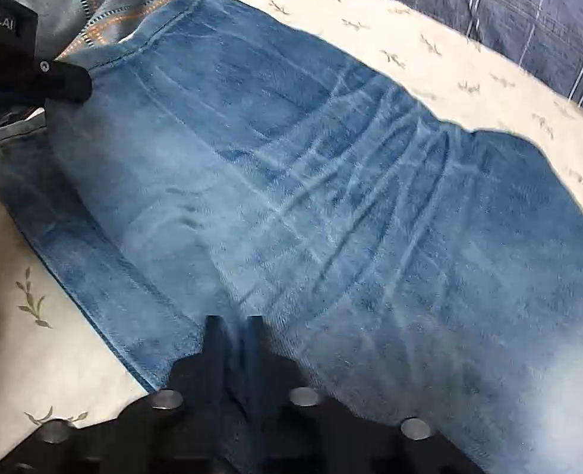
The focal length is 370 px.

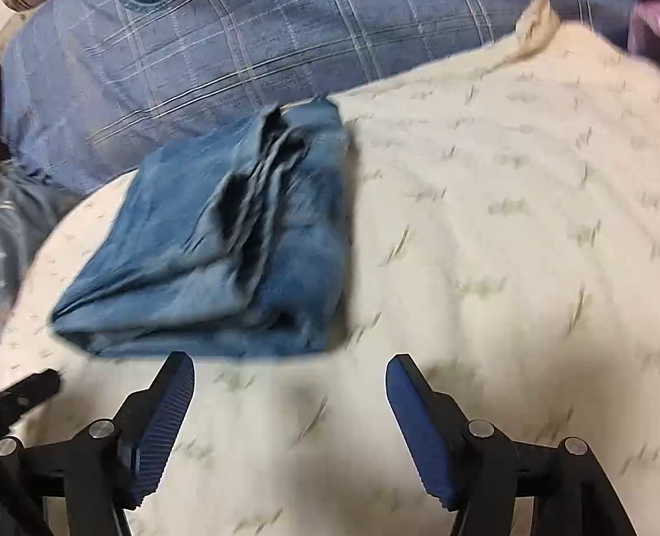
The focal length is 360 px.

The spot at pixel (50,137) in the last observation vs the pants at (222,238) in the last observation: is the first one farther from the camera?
Yes
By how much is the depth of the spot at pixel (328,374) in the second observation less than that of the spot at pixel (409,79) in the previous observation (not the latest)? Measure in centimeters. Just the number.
7.7
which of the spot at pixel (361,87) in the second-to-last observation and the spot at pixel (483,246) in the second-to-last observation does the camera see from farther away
spot at pixel (361,87) in the second-to-last observation
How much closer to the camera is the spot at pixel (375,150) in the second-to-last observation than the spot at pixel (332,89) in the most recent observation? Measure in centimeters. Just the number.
23.3
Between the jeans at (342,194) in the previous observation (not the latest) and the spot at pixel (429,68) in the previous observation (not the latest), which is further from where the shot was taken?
spot at pixel (429,68) in the previous observation (not the latest)
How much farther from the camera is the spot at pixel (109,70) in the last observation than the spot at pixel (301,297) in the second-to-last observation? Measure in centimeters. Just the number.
28.7
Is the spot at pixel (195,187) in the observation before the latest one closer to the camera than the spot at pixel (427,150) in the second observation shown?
Yes
